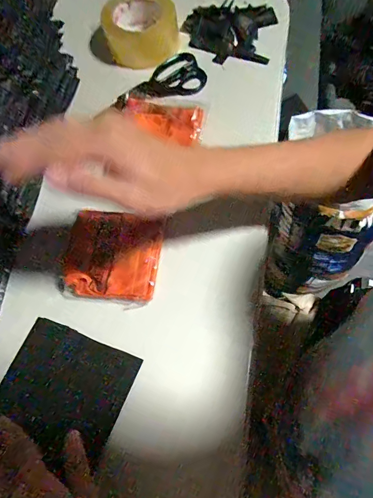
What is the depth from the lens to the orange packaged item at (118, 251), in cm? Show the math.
Opposite edges: (62, 258), (159, 258)
Real span across the view ≈ 12.4 cm
Span in pixels = 159 − 62 = 97 px
Focal length ≈ 340 px
Distance from the camera = focal length × real span / span in pixels = 340 × 12.4 / 97 = 43.5 cm
